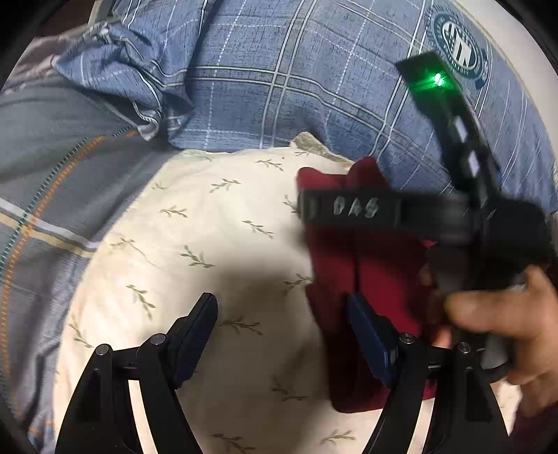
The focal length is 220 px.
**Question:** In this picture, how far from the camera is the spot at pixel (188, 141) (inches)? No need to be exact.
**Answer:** around 10 in

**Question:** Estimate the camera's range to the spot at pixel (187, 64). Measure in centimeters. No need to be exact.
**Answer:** around 17 cm

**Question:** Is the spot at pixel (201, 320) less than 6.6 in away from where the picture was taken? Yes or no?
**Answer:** yes

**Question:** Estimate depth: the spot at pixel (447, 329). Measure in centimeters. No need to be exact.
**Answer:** around 8 cm

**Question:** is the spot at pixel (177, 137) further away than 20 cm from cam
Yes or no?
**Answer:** yes

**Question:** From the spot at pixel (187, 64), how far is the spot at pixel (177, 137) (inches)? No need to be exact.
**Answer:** around 4 in

